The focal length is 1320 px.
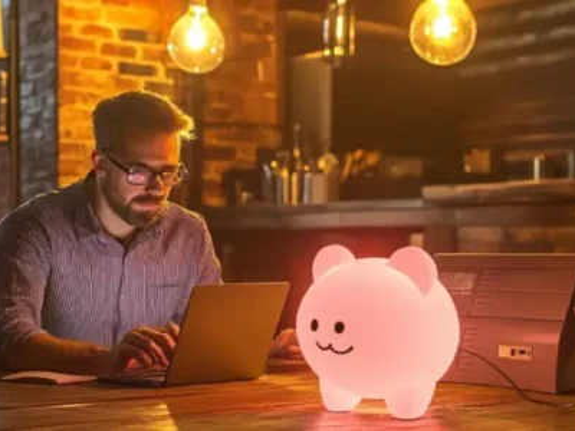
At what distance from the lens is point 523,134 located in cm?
614

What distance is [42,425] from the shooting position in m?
1.60

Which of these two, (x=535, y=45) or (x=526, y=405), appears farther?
(x=535, y=45)

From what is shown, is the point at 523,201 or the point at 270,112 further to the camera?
the point at 270,112

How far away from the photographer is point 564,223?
456 centimetres

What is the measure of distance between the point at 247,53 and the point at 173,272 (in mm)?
3508

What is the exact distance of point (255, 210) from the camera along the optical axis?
5845 millimetres

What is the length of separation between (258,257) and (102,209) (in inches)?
130

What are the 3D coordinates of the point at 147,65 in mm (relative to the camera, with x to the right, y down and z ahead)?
(-644, -690, 6047)

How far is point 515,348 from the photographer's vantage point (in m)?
2.00

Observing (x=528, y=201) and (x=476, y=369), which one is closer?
(x=476, y=369)

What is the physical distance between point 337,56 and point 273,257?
66.0 inches

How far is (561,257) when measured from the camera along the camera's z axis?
6.55ft

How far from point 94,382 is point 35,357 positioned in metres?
0.23

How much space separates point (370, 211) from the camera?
5.22 meters

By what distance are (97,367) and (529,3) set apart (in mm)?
4359

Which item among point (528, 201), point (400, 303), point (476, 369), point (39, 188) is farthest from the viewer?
point (39, 188)

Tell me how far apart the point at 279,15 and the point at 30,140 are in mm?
1378

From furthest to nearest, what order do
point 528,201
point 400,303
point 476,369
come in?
point 528,201 → point 476,369 → point 400,303

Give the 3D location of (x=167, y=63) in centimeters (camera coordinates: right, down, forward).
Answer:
(-56, -70, 611)

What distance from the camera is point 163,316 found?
2.94 metres

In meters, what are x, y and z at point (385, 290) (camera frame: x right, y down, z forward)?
(0.12, 0.09, 1.60)

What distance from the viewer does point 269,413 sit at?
1715 mm
